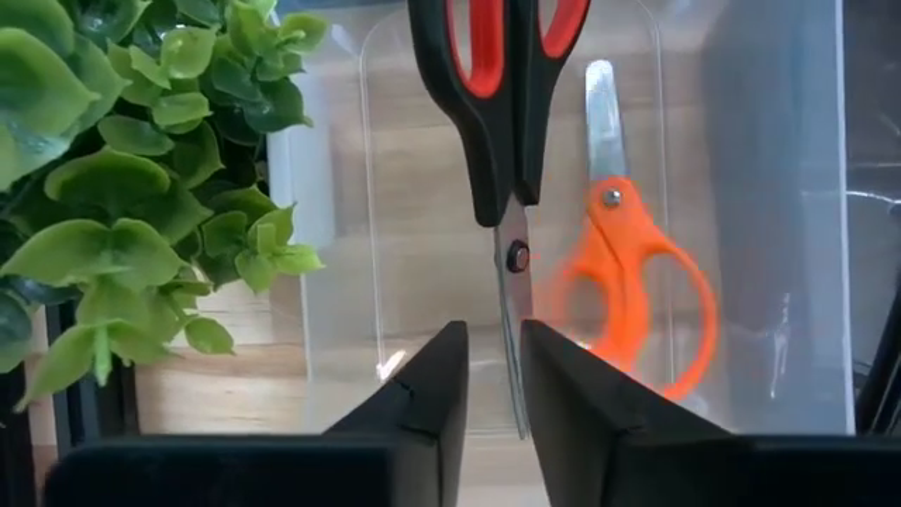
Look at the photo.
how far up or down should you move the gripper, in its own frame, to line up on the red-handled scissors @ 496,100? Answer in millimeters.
53 mm up
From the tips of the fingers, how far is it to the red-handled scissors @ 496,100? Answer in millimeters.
59 mm
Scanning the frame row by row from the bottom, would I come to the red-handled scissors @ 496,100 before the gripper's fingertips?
no
